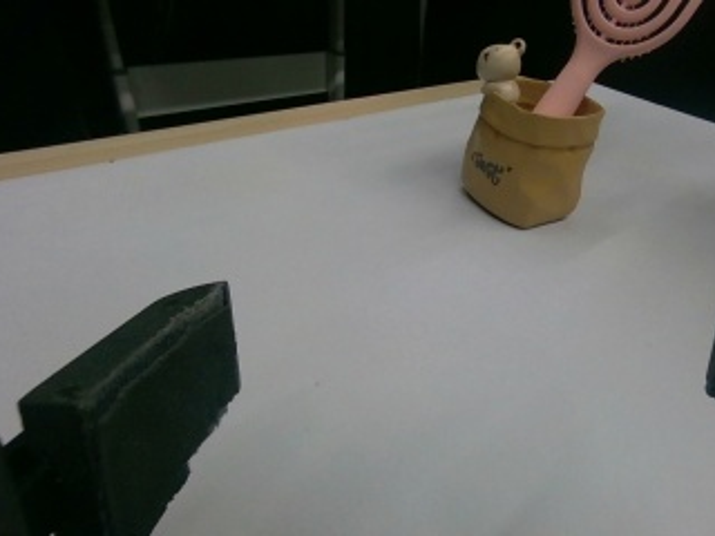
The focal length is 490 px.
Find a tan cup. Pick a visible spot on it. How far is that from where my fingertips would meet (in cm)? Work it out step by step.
Where the fingertips would meet: at (470, 300), depth: about 11.4 cm
Tan cup: at (528, 150), depth: about 29.3 cm
Forward = object depth - fingertip depth = 29.3 - 11.4 = 17.9 cm
Right of the fingertips: about 5.0 cm
Down from the fingertips: about -7.8 cm
Total distance = sqrt(forward^2 + right^2 + down^2) = sqrt(17.9^2 + 5.0^2 + (-7.8)^2) = 20.2 cm
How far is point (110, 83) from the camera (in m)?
1.412
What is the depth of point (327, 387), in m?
0.204
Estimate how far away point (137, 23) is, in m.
1.413
